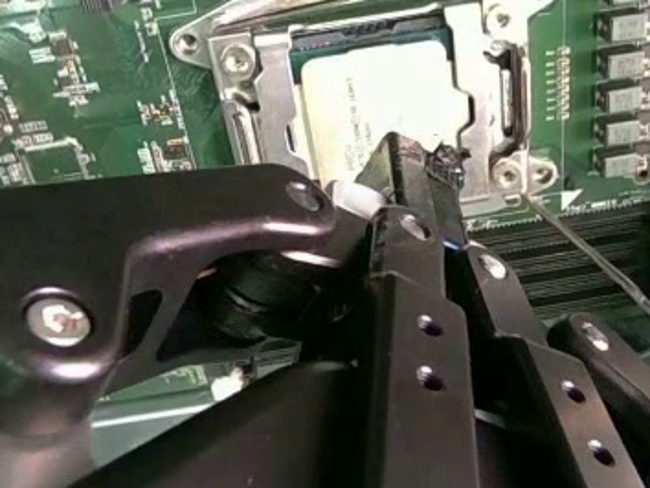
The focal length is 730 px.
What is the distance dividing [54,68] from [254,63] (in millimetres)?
53

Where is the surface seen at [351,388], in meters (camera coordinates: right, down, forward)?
(0.003, 0.017, 0.088)

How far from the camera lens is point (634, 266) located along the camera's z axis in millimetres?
234

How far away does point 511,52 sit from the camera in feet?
0.635

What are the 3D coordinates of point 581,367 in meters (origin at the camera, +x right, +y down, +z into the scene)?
(0.036, 0.017, 0.101)

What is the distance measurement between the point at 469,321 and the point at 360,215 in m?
0.028

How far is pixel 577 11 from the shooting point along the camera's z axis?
191mm

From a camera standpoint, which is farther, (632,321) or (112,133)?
(632,321)

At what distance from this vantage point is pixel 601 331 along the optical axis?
115 millimetres

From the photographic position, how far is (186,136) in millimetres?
205

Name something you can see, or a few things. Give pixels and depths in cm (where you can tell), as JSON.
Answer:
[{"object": "thin wire lever", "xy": [606, 265]}, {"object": "cpu cover", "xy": [245, 96], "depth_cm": 19.6}]

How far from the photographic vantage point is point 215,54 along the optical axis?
18.8 cm

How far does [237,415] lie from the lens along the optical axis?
78mm

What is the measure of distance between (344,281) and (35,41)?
0.405 feet

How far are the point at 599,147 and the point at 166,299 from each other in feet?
0.523

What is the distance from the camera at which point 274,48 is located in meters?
0.186

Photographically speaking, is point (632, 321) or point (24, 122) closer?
point (24, 122)

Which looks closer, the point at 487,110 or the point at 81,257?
the point at 81,257
